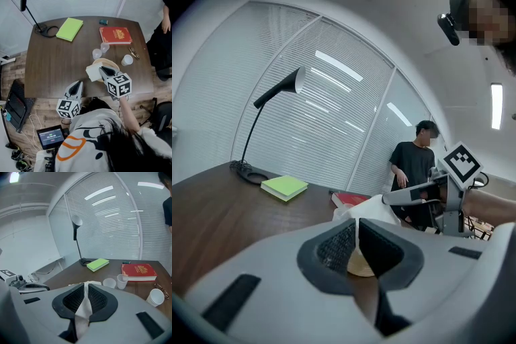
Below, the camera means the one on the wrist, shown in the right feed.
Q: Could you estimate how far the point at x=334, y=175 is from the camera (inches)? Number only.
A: 36.8
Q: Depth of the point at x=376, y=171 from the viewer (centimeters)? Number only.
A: 111.4
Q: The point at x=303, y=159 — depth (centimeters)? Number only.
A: 79.8
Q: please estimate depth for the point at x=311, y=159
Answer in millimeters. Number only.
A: 821
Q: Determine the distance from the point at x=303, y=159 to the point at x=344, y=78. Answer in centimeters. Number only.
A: 81.0
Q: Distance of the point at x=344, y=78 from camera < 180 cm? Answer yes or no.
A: yes
